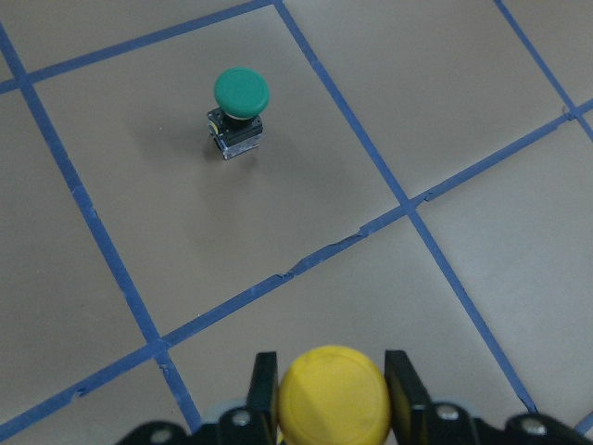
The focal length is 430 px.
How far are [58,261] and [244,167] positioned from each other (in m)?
0.159

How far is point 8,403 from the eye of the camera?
287 millimetres

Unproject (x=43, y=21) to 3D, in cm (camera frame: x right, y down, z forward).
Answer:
(-21.6, -17.0, 36.2)

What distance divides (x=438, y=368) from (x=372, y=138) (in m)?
0.209

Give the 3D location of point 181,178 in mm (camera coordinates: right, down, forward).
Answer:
(-96, -36, 352)

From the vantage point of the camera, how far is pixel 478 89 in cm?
44.1

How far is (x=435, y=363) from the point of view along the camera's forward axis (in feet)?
1.169

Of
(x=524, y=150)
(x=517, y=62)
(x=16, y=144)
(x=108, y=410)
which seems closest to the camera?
(x=108, y=410)

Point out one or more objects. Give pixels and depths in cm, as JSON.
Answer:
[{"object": "yellow button", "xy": [334, 398], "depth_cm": 14.1}]

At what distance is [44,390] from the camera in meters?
0.294

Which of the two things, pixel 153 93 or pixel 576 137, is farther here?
pixel 576 137

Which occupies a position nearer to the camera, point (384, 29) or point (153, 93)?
point (153, 93)

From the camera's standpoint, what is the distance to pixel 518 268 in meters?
0.396

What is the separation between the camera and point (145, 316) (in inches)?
12.58

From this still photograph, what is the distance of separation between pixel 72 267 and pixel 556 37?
1.786 ft

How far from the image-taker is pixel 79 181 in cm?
33.5

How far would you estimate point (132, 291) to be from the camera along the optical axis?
12.68 inches

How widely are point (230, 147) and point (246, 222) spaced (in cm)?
6.1
